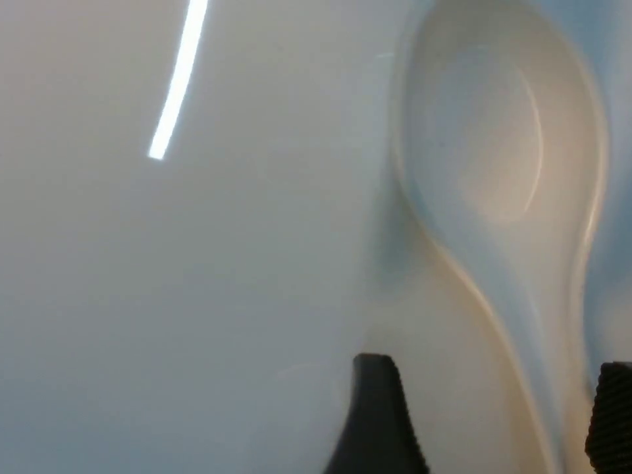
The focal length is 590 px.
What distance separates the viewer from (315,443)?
14.4cm

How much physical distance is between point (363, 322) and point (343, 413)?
0.076 feet

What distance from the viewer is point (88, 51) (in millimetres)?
130

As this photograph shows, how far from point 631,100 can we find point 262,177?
3.17 inches

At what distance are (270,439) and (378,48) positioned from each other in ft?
0.31

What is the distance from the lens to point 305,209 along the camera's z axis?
134 millimetres

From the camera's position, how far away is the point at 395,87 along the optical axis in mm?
131

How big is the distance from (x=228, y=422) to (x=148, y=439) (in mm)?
21

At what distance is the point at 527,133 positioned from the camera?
133 millimetres

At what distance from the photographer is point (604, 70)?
131mm

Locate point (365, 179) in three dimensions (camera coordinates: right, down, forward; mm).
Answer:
(11, -13, 133)

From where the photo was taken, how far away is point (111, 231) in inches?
5.35

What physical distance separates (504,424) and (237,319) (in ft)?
0.22

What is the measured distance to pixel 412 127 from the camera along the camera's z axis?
0.13 metres

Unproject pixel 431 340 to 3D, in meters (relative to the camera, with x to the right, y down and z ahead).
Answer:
(0.027, 0.024, 0.139)

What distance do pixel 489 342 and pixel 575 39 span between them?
0.07 m

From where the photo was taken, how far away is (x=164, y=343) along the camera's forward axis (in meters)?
0.14

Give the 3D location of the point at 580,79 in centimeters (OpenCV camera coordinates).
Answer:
(5.6, -3.3, 13.1)
